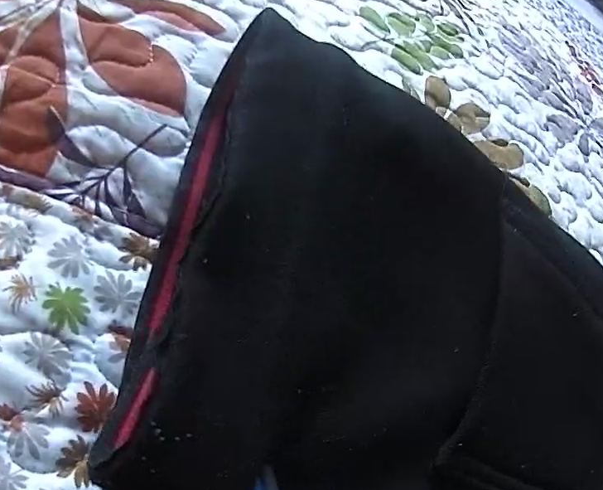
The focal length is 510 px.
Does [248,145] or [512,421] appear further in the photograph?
[512,421]

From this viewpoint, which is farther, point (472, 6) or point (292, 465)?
point (472, 6)

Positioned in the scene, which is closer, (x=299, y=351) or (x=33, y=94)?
(x=299, y=351)

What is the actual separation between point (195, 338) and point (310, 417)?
3.8 cm

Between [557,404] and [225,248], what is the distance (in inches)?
5.31

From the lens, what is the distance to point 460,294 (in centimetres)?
14.9

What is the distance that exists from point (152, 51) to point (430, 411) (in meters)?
0.158

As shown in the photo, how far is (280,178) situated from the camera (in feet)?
0.388

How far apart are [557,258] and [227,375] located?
142 mm

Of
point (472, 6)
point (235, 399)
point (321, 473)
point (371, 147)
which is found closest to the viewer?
point (235, 399)

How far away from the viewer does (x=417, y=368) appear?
0.447ft

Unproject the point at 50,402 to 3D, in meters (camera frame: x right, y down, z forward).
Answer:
(-0.065, 0.040, 0.116)

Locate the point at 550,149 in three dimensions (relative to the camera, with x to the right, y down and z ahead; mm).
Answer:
(172, -71, 317)

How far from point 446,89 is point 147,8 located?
0.172 meters

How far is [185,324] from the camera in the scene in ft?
0.319

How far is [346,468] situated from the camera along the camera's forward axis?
122 mm

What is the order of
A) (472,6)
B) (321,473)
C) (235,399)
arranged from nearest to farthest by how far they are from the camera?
(235,399) → (321,473) → (472,6)

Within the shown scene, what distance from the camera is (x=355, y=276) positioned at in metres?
0.130

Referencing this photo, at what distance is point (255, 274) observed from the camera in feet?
0.358

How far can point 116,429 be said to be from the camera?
89 mm

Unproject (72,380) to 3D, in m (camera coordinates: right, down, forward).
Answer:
(-0.060, 0.035, 0.122)

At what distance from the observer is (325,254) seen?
0.404 ft

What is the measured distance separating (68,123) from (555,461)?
0.683 feet
